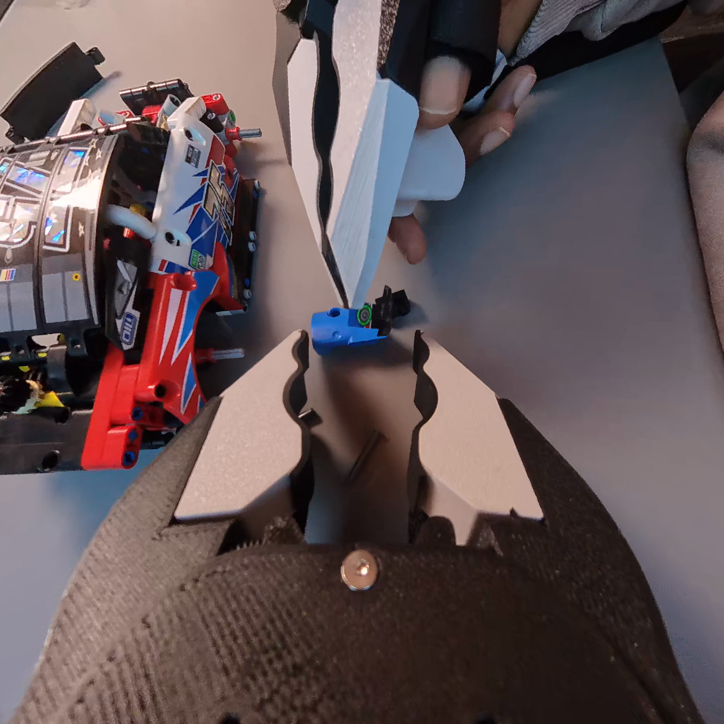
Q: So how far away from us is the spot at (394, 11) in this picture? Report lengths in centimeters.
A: Around 7.8 cm
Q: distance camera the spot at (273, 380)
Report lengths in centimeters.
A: Around 10.0 cm
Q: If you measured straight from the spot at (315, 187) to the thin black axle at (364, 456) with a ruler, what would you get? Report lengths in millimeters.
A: Around 112 mm
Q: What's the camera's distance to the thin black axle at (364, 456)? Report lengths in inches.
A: Around 5.5 in
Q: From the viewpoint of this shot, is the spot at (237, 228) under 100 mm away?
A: No
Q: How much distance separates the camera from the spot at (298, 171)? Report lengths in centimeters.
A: Around 12.2 cm
